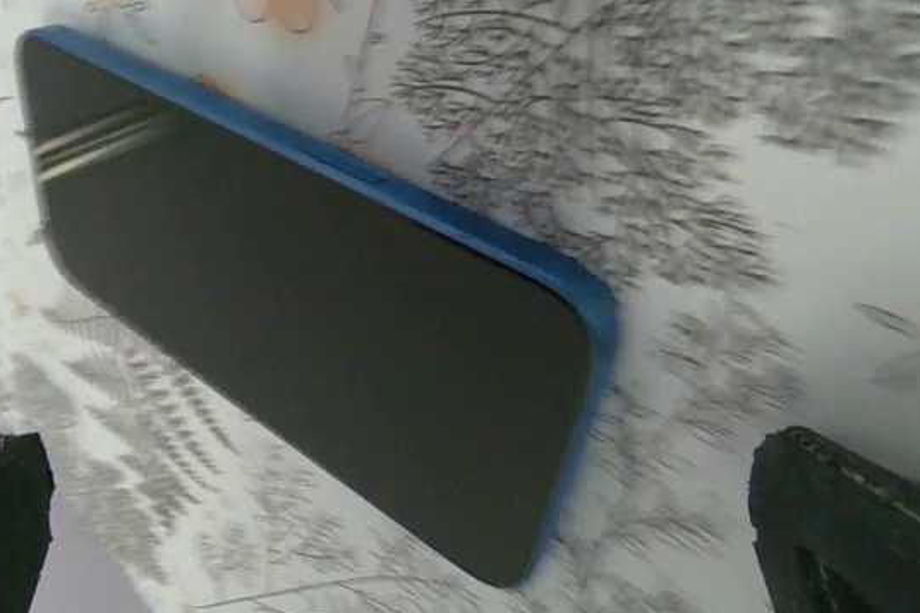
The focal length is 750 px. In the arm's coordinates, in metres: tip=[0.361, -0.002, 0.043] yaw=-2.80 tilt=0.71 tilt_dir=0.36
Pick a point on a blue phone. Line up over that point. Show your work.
Blue phone: at (393, 327)
Spot straight below the gripper: (512, 371)
Gap right in the picture ≈ -0.023 m
Gap up in the picture ≈ -0.001 m
Picture right, in the arm's axes = (cos(yaw), sin(yaw)) = (cos(-2.80), sin(-2.80)) = (-0.942, -0.335)
Picture up, in the arm's axes = (-sin(yaw), cos(yaw)) = (0.335, -0.942)
Move = gap right * picture right + gap up * picture up = -0.023 * (-0.942, -0.335) + (-0.001) * (0.335, -0.942) = (0.021, 0.009) m
New position = tip + move = (0.361, -0.002) + (0.021, 0.009) = (0.382, 0.007) m
Length of the move = sqrt(0.021^2 + 0.009^2) = 0.023 m
Lined up before the move (within 0.02 m)? 0.023 >= 0.02, so no
